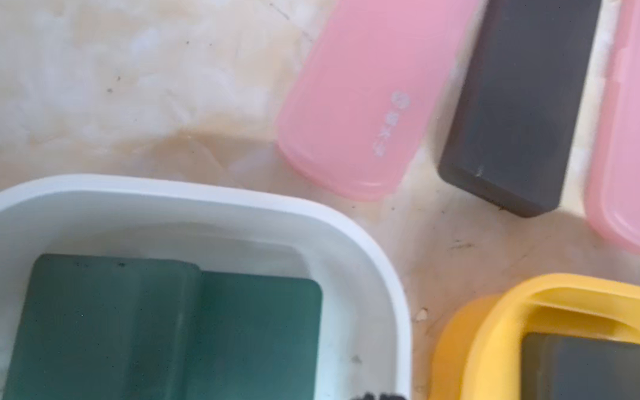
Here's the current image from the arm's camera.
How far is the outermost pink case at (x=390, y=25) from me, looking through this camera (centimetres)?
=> 22.2
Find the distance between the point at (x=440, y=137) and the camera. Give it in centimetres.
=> 23.4
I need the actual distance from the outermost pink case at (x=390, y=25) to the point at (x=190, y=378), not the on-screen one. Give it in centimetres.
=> 19.0
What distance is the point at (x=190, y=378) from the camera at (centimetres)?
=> 16.8
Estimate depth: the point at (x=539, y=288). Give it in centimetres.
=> 15.7
